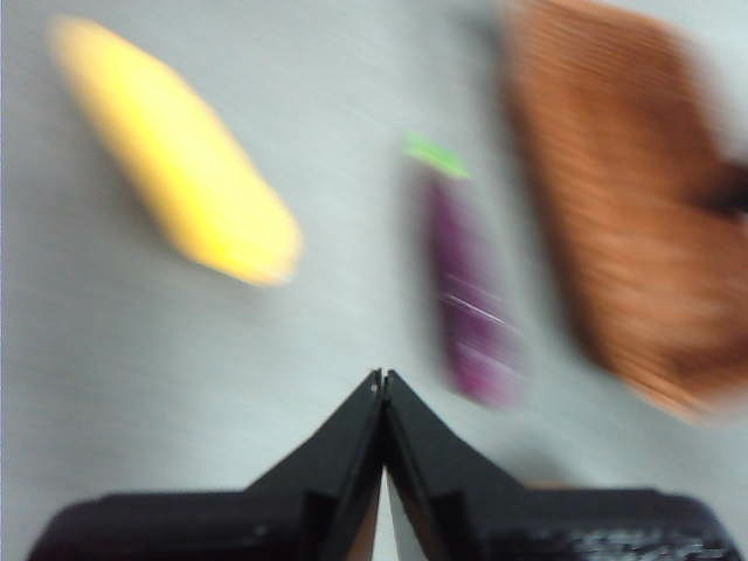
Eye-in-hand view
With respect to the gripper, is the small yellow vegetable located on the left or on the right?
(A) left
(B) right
A
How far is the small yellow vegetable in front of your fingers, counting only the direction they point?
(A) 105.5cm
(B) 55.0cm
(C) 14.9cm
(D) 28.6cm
C
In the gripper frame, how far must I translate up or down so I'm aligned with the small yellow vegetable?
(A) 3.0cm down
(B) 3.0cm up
B
